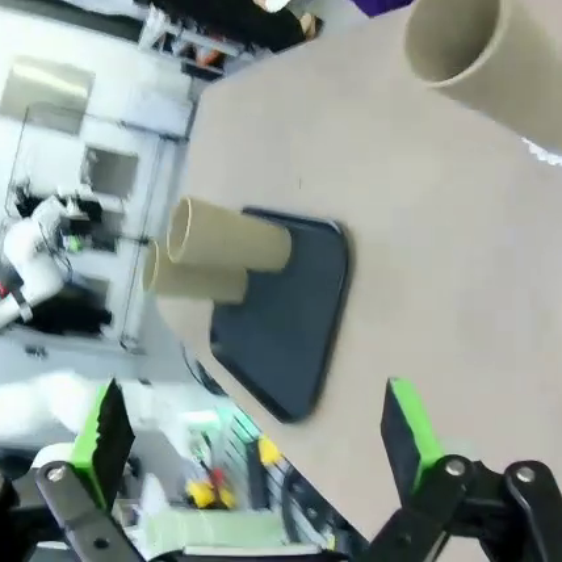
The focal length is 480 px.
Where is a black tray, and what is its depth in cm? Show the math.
Location: (271, 339)
Endpoints: (256, 395), (301, 217)
Apparent size = sqrt((301 - 256)^2 + (395 - 217)^2) = 184 px
Actual size: about 26.0 cm
Distance = focal length * actual size / apparent size = 480 * 26.0 / 184 = 67.8 cm
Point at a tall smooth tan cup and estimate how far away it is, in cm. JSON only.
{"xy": [500, 72], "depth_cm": 22.5}
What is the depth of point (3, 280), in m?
3.82
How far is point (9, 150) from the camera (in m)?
3.76
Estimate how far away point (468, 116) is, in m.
0.42
